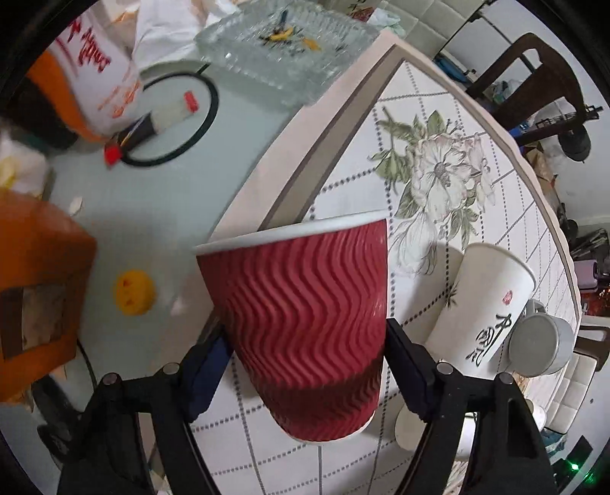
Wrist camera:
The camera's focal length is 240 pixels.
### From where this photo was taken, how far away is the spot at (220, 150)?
154 mm.

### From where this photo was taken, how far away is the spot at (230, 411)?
145 mm.

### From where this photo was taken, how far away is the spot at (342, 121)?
167 mm.

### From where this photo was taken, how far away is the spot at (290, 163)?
158 mm.

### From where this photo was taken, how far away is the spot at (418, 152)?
181 mm.

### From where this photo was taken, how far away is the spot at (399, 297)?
172 mm.

